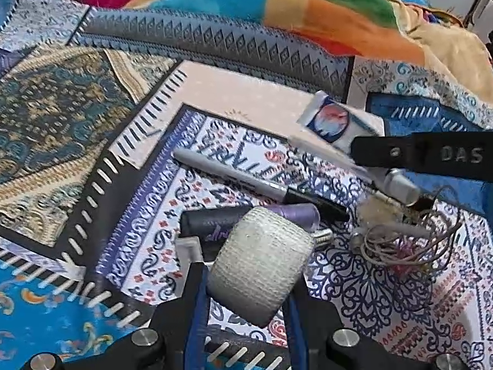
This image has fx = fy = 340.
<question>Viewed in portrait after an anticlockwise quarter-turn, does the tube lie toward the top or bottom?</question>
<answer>top</answer>
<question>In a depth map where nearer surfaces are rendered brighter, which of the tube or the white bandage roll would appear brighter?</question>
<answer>the white bandage roll</answer>
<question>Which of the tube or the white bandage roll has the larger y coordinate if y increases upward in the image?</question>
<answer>the tube</answer>
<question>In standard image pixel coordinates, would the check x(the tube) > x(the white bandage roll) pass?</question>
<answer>yes</answer>
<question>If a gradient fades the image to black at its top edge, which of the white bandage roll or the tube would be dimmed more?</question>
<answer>the tube</answer>
